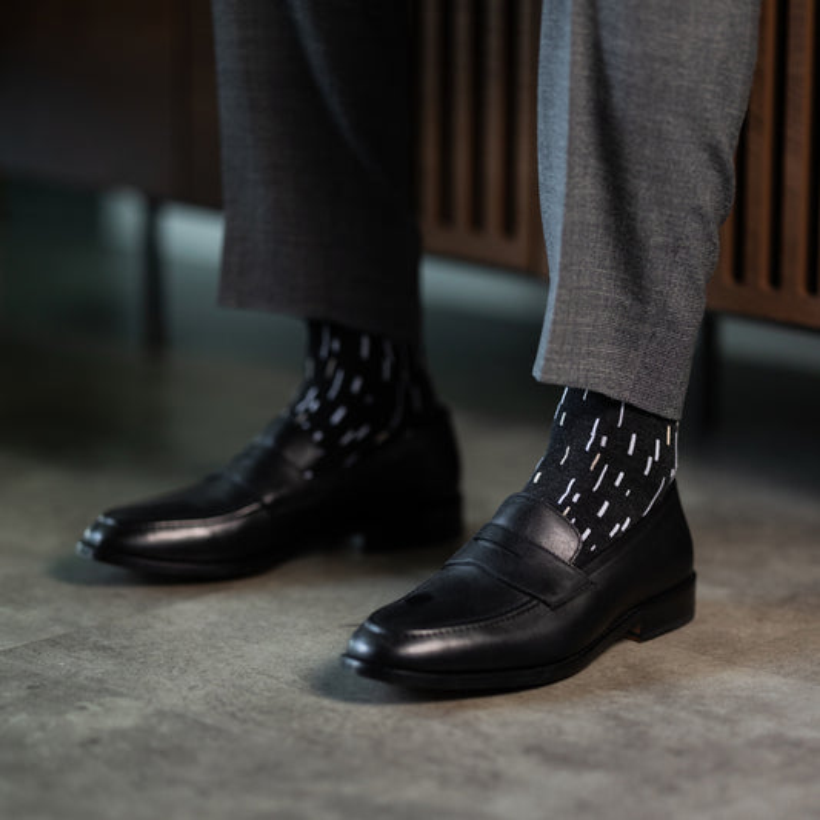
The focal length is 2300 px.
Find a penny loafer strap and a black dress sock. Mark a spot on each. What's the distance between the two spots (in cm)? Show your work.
Penny loafer strap: pixel (522, 565), depth ≈ 141.0 cm
Black dress sock: pixel (605, 466), depth ≈ 145.0 cm
Difference in the image plane ≈ 8.1 cm
Depth difference = 145.0 − 141.0 = 4.0 cm
Distance = √(difference in the image plane² + depth difference²) = √(8.1² + 4.0²) = 9.0 cm
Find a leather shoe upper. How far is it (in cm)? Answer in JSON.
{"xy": [525, 594], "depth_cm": 140.1}
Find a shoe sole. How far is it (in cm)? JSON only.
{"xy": [251, 565], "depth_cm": 160.9}
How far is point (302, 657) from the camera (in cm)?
145.8
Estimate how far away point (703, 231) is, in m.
1.416
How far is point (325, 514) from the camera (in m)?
1.650
